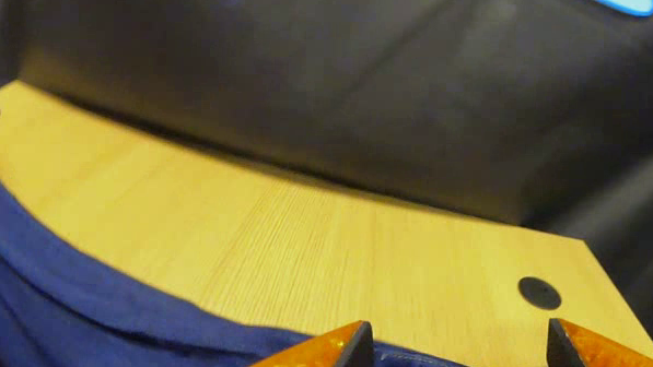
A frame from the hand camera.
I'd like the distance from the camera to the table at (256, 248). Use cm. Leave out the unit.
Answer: 32.1
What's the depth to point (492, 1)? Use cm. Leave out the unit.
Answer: 28.6
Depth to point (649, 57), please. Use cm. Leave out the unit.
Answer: 27.6
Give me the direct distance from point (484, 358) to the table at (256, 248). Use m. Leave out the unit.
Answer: 0.225
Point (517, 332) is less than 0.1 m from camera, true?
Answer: no
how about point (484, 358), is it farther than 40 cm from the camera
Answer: no
